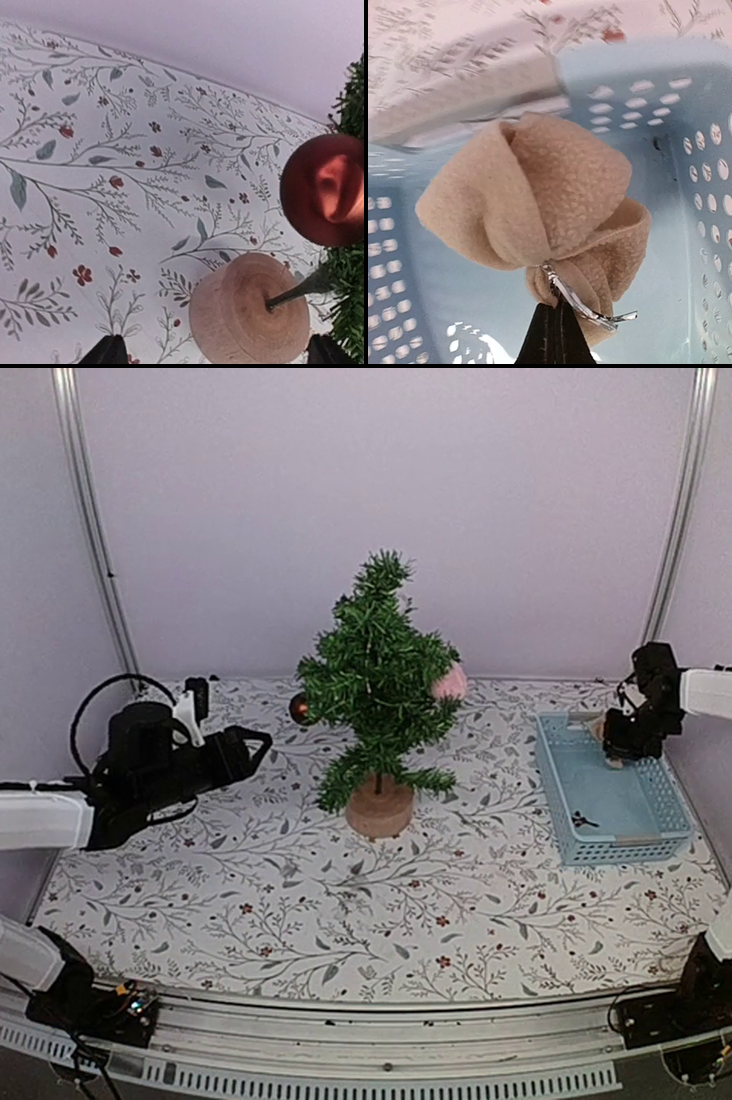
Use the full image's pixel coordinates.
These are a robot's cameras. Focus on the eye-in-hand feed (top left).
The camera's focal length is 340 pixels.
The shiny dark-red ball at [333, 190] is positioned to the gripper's right.
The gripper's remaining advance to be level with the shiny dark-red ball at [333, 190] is 4.5 cm.
